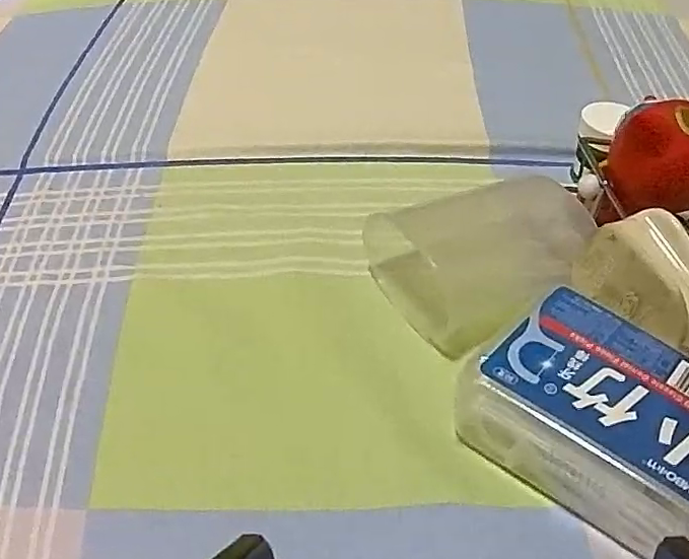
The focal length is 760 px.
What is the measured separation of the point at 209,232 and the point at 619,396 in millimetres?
171

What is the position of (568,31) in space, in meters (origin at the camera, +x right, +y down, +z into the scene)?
(0.131, -0.153, 0.429)

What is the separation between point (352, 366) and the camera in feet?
0.820

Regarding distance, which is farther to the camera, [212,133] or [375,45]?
[375,45]

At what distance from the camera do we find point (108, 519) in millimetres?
209

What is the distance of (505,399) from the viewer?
204 millimetres

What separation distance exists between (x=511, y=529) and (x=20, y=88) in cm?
34.2

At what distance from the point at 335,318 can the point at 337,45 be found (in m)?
0.202

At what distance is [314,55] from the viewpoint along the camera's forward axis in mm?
400

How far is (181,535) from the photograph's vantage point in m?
0.206

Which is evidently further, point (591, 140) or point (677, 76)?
point (677, 76)

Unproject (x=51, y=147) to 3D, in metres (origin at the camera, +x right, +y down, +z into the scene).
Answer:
(-0.143, -0.065, 0.345)

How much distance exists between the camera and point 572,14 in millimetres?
445

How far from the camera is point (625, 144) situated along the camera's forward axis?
25.8 centimetres

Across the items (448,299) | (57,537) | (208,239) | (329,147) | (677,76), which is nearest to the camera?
(57,537)

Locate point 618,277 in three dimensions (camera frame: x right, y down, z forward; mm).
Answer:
(89, -2, 237)

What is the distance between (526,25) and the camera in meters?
0.430

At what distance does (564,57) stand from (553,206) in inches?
6.90

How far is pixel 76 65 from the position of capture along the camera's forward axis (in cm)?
40.0

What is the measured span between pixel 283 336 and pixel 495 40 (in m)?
0.246

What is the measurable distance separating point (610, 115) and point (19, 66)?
0.323 m

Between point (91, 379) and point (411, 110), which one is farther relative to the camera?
point (411, 110)

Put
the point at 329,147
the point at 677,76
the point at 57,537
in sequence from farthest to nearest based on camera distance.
the point at 677,76 > the point at 329,147 > the point at 57,537
